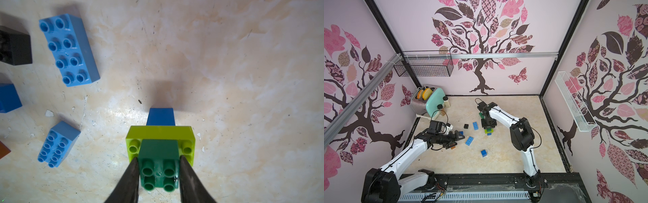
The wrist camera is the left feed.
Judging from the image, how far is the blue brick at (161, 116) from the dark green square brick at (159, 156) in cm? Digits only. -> 5.8
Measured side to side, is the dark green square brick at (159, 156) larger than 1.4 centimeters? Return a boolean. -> True
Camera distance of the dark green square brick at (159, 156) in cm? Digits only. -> 8.4
